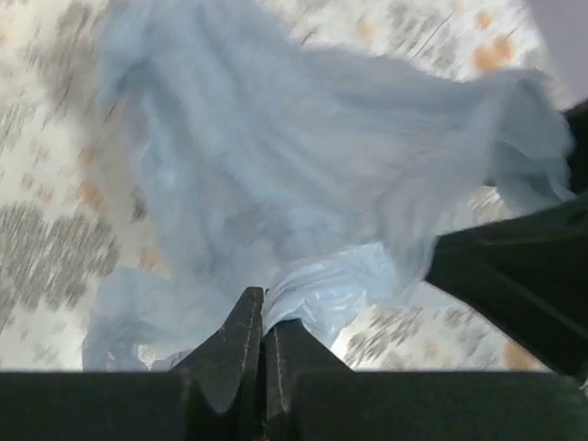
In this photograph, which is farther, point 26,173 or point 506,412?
point 26,173

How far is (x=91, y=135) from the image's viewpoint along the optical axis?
34.1 centimetres

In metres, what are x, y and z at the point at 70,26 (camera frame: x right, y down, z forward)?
(-0.155, -0.135, 0.351)

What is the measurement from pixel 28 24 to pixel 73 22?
0.097 feet

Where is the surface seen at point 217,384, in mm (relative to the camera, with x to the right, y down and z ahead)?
(-12, 25, 77)

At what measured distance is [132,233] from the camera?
1.114 ft

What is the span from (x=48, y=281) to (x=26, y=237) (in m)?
0.030

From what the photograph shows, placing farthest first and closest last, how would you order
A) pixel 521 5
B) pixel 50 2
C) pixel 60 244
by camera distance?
pixel 521 5 > pixel 50 2 > pixel 60 244

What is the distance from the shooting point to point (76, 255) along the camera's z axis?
32.0cm

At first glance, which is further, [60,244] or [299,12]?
[299,12]

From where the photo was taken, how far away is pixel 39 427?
3.1 centimetres

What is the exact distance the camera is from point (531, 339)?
0.631 ft

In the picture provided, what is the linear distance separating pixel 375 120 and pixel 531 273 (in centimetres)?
11.5

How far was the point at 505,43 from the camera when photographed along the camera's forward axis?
0.576 m

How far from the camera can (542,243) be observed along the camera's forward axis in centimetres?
17.8

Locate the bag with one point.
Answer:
(303, 165)

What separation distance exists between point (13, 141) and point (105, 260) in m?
0.095

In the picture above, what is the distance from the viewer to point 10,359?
0.290 metres
